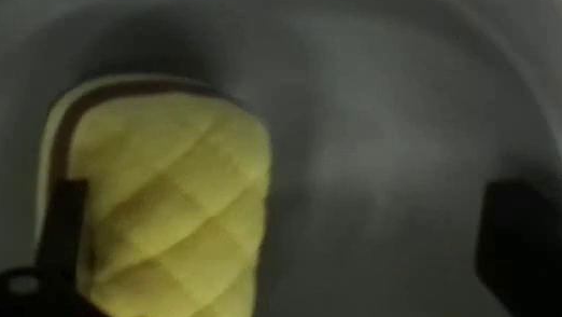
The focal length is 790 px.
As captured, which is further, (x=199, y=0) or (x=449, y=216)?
(x=449, y=216)

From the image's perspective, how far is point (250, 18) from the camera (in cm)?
13.8

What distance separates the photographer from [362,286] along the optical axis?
6.68 inches

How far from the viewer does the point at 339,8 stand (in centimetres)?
13.7

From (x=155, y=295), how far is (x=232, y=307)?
0.049 feet

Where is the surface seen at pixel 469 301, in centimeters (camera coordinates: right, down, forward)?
(3.7, 2.8, 16.8)

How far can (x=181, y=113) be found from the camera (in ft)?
0.446

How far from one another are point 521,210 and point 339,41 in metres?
0.047

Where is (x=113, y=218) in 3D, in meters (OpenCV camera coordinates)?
(-0.029, 0.010, 0.135)

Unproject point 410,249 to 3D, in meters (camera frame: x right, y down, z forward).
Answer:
(0.025, 0.018, 0.166)

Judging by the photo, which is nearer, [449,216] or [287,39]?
[287,39]

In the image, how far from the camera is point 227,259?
0.468 ft

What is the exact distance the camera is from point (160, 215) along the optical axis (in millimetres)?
137

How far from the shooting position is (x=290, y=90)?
148 millimetres

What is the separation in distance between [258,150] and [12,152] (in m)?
0.045

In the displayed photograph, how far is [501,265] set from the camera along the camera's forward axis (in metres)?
0.162

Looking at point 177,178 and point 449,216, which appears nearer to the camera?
point 177,178

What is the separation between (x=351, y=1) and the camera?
136 millimetres

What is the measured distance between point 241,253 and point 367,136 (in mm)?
34
